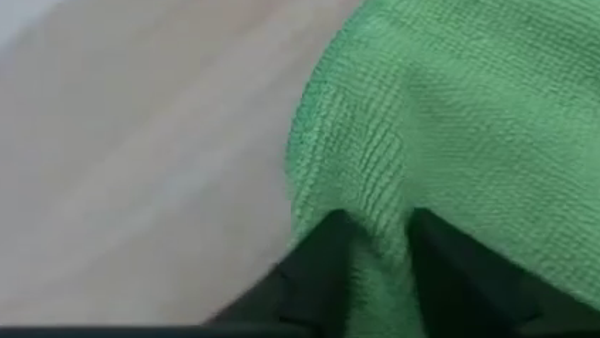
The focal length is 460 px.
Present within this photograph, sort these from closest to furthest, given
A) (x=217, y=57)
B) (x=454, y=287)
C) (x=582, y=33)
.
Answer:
(x=454, y=287) < (x=582, y=33) < (x=217, y=57)

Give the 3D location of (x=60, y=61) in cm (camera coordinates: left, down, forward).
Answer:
(6.5, -2.9, 12.9)

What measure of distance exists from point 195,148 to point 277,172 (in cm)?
2.2

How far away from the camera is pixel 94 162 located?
0.12 m

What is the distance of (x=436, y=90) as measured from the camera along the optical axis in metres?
0.11

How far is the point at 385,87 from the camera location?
0.11m

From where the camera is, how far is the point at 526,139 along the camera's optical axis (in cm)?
10.0

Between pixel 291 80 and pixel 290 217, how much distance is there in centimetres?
3.5

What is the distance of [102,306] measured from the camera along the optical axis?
0.376 feet

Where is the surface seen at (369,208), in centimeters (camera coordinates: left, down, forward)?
(-1.6, 0.9, 10.3)

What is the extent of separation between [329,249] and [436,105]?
4.5 cm

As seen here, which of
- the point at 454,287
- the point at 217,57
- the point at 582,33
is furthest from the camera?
the point at 217,57

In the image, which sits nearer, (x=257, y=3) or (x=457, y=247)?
(x=457, y=247)

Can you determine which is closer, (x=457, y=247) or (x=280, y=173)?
(x=457, y=247)

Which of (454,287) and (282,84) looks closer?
(454,287)

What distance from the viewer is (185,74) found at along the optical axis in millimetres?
122

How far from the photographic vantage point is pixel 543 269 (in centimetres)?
9.6

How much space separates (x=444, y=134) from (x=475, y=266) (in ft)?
0.13

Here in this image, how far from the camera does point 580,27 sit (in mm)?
102

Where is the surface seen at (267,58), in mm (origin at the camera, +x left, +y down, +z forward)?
(8, -28, 119)

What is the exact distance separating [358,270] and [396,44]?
0.05 metres

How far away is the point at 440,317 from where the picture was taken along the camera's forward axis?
0.08 meters
